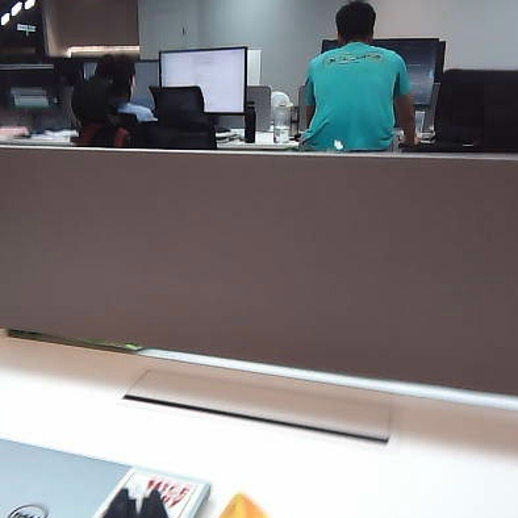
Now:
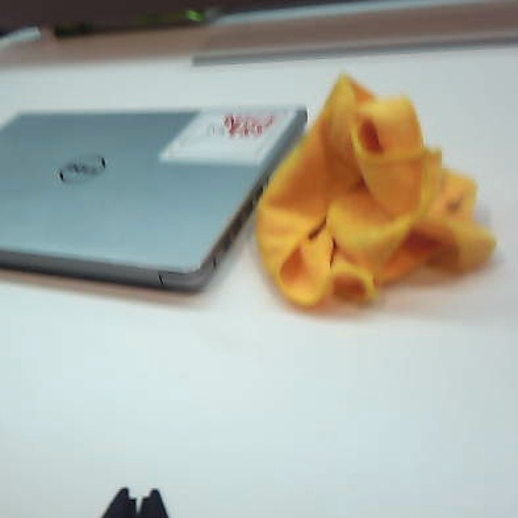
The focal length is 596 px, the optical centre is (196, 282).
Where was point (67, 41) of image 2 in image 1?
[17, 341]
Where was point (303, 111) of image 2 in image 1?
[208, 485]
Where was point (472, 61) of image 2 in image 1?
[333, 450]
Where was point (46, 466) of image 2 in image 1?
out of view
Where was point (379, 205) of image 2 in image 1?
out of view
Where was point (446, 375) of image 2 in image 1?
out of view
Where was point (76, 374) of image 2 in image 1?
out of view
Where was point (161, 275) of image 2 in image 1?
out of view
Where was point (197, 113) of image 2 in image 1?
[127, 469]
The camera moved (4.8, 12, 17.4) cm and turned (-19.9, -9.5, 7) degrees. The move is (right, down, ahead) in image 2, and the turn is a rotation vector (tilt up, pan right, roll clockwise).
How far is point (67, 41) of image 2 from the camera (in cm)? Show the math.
Match in image 1: (17, 341)
Lens distortion: small
Without the rotation = (17, 341) rotated by (19.9, 9.5, -7) degrees = (114, 148)
Shift in y = 148 - 41 = 107 px
Pixels from centre = 148 - 282 = -134 px
Depth = (focal length * move down - pixels from centre * move ahead) / shift = (596 * 12 - (-134) * 17.4) / 107 = (7152 - (-2331.6)) / 107 = 9483.6 / 107 = 88.6 cm
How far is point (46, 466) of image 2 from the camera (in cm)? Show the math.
Match in image 1: out of view, so can't triangulate
Depth ~ 29.2 cm
